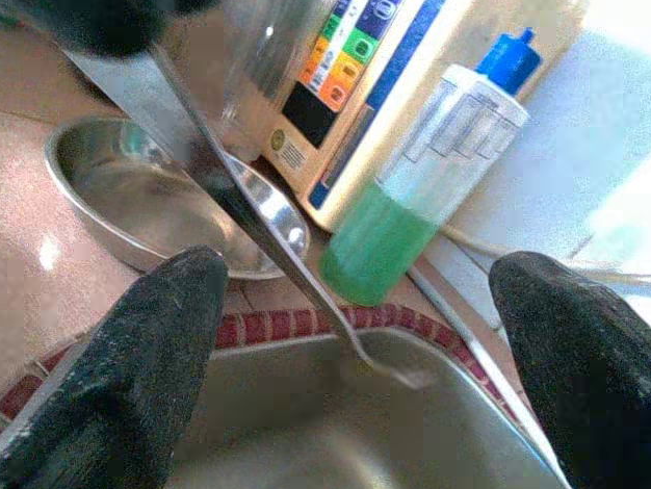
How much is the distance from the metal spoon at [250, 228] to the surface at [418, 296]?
0.287 metres

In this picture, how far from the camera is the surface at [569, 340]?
0.073 metres

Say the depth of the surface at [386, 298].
0.346 metres

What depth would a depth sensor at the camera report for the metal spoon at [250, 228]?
0.121 metres

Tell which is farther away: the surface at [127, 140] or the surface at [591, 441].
The surface at [127, 140]

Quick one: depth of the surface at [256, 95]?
0.349 metres

